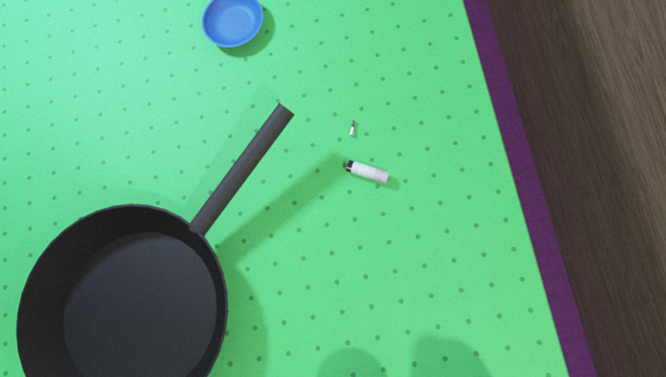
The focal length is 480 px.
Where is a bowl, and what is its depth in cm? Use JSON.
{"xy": [232, 21], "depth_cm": 63.3}
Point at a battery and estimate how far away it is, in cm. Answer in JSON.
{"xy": [367, 171], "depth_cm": 55.5}
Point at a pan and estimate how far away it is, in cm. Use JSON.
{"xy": [134, 287], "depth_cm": 56.3}
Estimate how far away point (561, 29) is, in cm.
92.3
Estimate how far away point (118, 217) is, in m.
0.556
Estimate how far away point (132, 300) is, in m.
0.559
